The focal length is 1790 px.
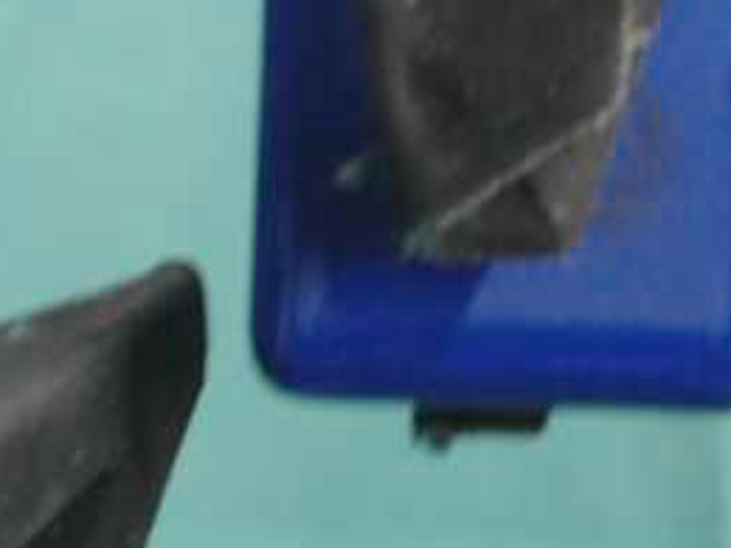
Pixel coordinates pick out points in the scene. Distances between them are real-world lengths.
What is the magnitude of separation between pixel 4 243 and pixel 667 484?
0.194 m

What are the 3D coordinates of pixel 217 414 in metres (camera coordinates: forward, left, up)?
(0.476, 0.039, -0.037)

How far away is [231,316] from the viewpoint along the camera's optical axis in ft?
1.620

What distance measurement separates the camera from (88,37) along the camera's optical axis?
0.551m

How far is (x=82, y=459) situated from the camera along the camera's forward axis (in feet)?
0.431

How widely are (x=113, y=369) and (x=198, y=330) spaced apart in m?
0.028

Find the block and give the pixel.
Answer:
[709,192]

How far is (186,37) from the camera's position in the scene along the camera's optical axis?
21.78 inches

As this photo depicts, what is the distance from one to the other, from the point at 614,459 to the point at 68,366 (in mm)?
357

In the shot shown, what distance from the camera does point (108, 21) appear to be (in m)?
0.556

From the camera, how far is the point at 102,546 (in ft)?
0.466

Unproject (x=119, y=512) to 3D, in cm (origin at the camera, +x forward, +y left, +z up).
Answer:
(14.5, 2.0, -1.9)

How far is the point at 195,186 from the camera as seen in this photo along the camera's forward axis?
520 millimetres

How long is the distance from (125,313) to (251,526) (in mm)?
320

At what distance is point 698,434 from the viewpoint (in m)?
0.477
